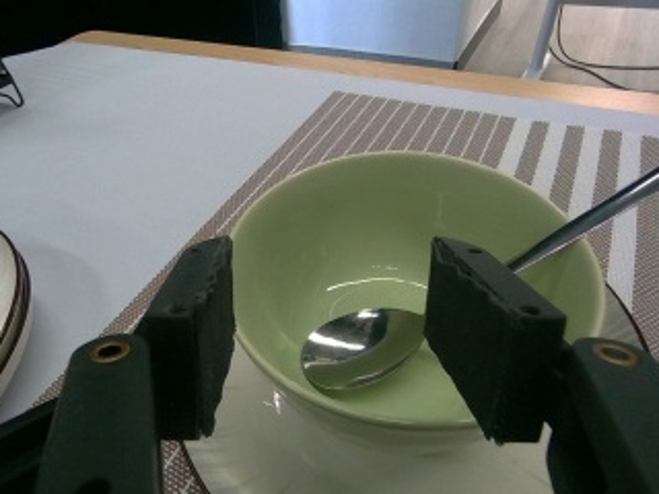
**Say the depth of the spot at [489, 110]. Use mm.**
~359 millimeters

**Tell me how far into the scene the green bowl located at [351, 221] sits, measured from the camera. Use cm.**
~20.3 centimeters

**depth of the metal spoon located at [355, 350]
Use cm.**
~17.2 centimeters

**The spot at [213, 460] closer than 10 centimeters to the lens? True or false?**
False

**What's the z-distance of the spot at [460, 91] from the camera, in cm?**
~38.4 centimeters

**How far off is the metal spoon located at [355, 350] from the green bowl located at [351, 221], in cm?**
~6.0 centimeters

